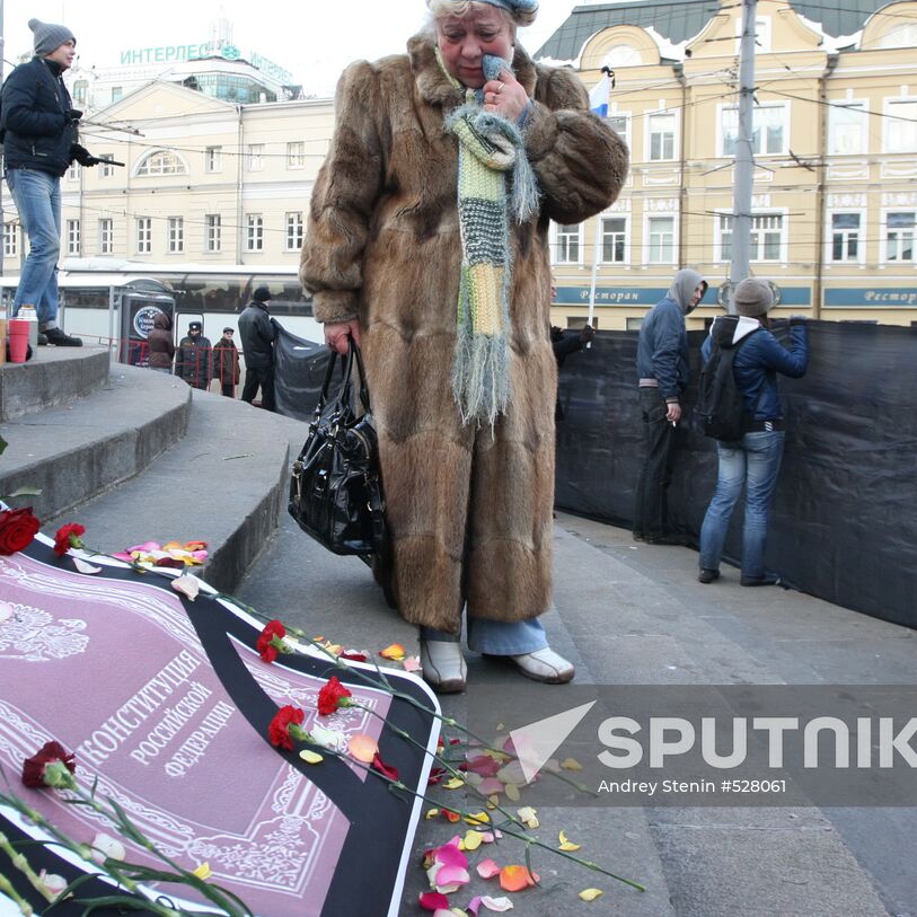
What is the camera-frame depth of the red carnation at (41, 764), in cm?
158.3
